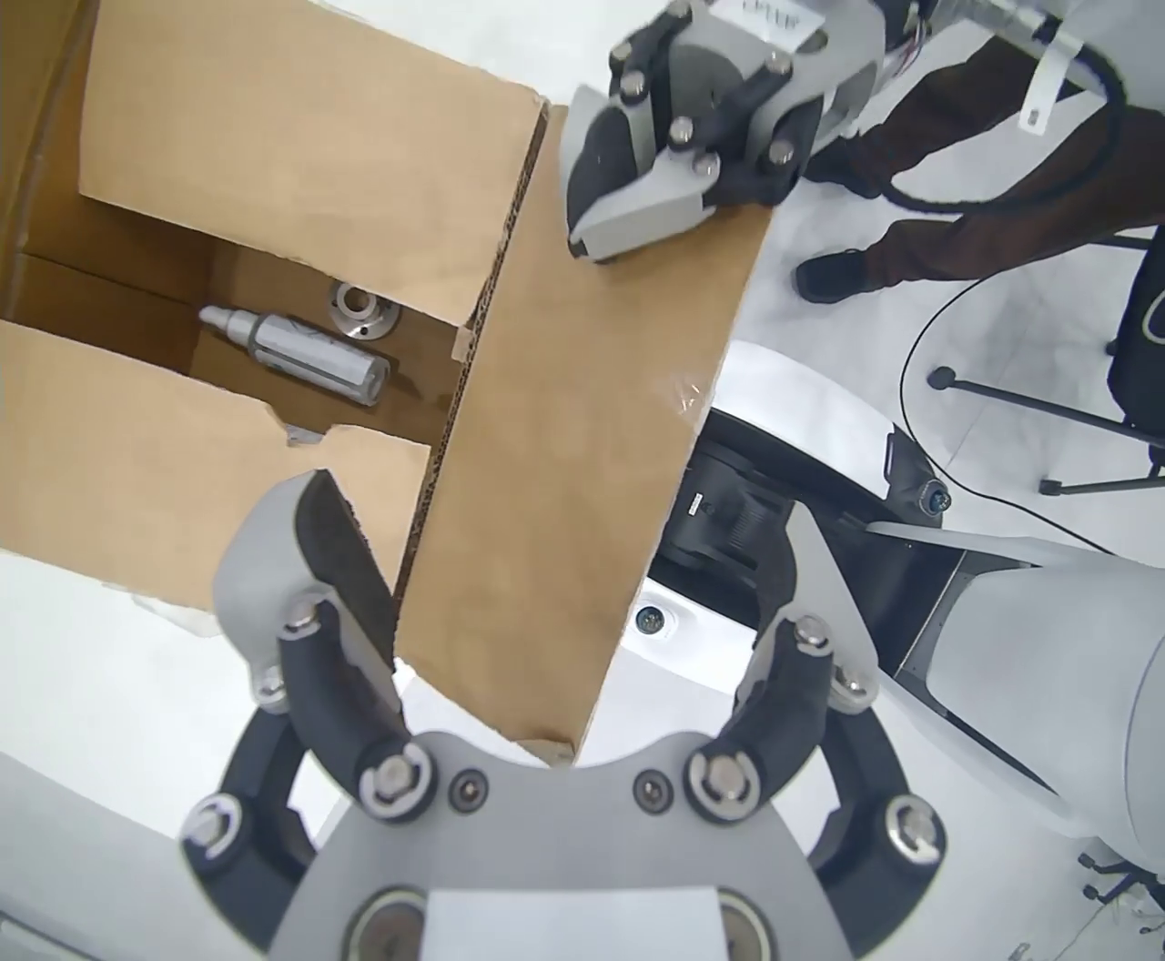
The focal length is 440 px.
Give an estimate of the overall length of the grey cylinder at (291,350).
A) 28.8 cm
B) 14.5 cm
B) 14.5 cm
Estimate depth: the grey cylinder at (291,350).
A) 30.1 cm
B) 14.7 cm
A) 30.1 cm
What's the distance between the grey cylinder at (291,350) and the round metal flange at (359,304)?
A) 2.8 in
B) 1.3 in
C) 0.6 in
A) 2.8 in
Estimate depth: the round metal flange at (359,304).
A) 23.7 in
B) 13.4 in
B) 13.4 in
